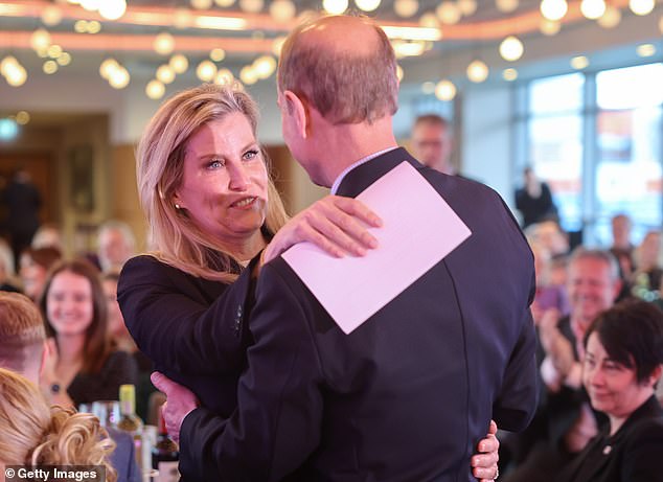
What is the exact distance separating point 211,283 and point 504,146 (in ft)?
50.6

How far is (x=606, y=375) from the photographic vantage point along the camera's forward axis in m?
3.08

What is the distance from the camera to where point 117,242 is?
7996 millimetres

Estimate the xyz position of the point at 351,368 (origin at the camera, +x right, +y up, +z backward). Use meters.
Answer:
(0.03, -0.18, -1.38)

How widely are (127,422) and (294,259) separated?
208cm

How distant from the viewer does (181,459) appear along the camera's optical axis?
1611 mm

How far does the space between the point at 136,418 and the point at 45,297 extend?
4.27ft

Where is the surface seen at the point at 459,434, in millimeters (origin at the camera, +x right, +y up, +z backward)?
(194, -293, -1482)

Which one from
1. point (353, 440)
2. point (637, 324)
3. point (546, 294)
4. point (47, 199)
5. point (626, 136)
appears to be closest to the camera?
point (353, 440)

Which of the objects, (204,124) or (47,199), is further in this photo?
(47,199)

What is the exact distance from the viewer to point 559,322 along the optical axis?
5.01m

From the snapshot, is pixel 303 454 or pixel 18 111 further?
pixel 18 111

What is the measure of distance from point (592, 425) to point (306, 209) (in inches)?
114

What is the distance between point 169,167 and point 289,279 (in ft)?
1.85

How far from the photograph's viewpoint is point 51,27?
1344 cm

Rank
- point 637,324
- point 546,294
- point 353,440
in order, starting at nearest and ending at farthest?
point 353,440, point 637,324, point 546,294

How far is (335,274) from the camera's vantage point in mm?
1396

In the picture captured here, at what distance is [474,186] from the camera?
1.55 meters

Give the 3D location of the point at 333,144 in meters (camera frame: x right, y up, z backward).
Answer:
(0.00, 0.14, -1.46)

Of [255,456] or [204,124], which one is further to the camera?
[204,124]

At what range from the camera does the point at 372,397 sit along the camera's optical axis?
4.58 feet

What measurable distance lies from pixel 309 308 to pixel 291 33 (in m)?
0.42

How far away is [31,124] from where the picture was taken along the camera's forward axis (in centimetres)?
2248
